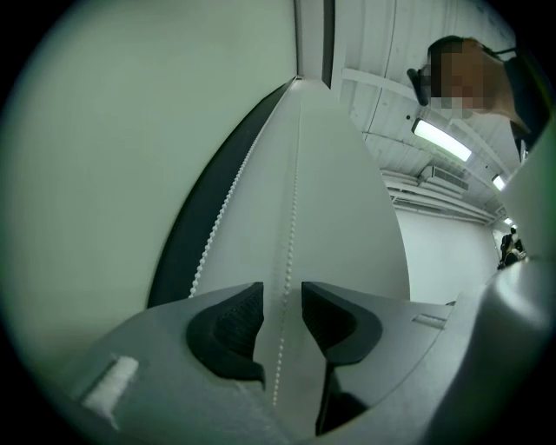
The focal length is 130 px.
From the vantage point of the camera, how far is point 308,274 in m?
0.115

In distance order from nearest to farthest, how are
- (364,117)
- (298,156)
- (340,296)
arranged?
(340,296)
(298,156)
(364,117)

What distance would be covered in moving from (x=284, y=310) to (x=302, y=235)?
0.072 metres

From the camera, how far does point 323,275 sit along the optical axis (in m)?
0.114

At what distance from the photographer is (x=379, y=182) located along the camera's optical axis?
0.147m

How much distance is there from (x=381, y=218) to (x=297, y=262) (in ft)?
0.367

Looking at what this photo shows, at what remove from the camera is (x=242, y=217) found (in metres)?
0.139

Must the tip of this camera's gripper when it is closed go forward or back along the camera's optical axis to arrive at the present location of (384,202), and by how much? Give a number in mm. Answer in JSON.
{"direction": "forward", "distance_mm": 27}

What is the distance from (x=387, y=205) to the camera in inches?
5.30

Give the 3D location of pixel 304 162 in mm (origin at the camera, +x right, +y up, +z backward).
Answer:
(35, 78, -167)

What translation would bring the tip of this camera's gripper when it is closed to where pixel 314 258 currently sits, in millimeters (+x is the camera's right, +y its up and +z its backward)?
(27, 17, -10)

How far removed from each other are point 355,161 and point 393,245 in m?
0.125

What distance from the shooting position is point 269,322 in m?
0.100

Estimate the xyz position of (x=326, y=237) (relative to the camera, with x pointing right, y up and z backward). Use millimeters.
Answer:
(48, -17, -127)

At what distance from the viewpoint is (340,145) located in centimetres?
18.4

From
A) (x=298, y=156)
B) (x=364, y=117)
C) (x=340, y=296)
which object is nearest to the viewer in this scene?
(x=340, y=296)

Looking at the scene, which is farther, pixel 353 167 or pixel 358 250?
pixel 353 167

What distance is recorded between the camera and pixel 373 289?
0.105m

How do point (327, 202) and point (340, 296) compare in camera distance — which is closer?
point (340, 296)

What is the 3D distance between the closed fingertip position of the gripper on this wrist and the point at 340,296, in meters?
0.054

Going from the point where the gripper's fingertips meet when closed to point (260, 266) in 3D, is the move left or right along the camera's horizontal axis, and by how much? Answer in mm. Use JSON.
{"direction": "left", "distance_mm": 25}

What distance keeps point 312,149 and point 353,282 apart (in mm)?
183

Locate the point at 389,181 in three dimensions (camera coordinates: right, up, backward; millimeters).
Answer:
(1547, 548, -1460)

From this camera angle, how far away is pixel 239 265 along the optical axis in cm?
12.1

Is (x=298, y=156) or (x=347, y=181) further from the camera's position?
(x=298, y=156)

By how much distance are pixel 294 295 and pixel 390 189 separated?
7.276 feet
